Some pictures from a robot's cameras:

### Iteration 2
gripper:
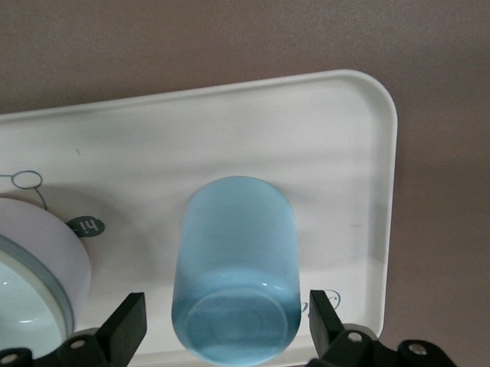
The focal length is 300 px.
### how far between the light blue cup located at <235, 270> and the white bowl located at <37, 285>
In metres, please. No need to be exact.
0.10

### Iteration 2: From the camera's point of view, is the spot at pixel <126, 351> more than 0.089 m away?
yes


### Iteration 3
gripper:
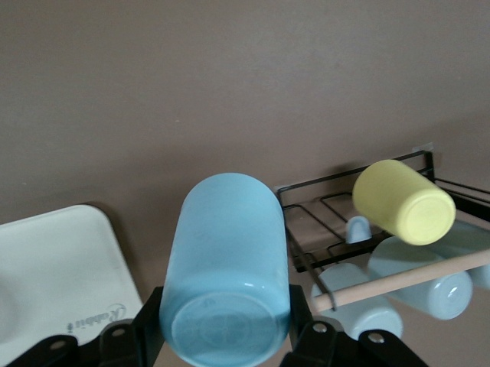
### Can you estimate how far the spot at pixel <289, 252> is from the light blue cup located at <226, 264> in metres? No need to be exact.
0.33

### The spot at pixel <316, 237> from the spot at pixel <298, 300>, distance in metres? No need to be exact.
0.31

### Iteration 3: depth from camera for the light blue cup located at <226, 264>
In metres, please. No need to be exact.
0.12

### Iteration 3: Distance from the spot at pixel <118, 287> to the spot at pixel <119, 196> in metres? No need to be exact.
0.13

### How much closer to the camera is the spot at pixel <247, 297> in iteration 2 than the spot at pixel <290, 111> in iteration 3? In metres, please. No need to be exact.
0.27

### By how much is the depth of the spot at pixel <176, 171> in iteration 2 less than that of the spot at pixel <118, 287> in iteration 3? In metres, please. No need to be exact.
0.23

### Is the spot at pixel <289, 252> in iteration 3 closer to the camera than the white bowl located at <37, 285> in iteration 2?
no

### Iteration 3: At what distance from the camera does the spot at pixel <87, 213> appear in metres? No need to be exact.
0.39

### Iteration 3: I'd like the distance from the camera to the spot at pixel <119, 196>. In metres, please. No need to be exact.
0.39

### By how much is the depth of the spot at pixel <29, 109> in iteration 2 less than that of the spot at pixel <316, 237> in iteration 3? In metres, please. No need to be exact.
0.27

